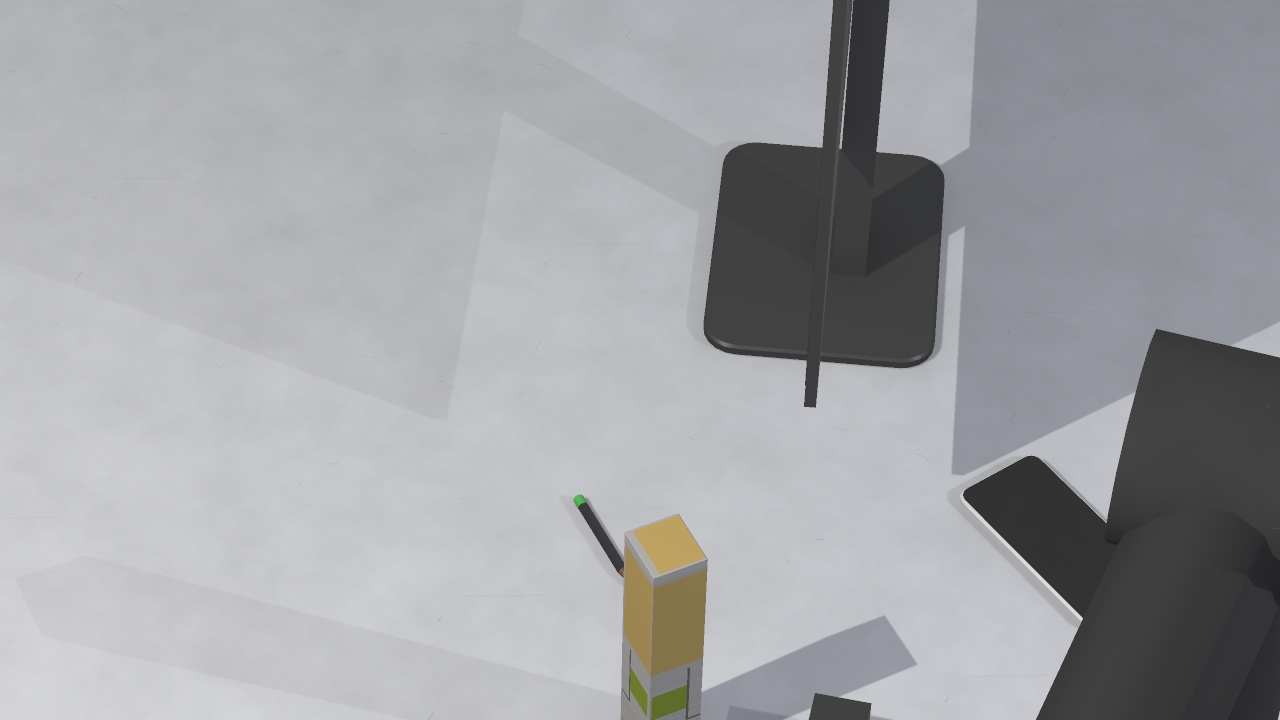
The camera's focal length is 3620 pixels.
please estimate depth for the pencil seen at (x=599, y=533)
Around 251 centimeters.
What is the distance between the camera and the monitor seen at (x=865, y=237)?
Around 266 centimeters.
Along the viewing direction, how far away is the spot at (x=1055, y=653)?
Around 246 centimeters.
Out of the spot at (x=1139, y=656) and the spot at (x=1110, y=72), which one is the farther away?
The spot at (x=1110, y=72).
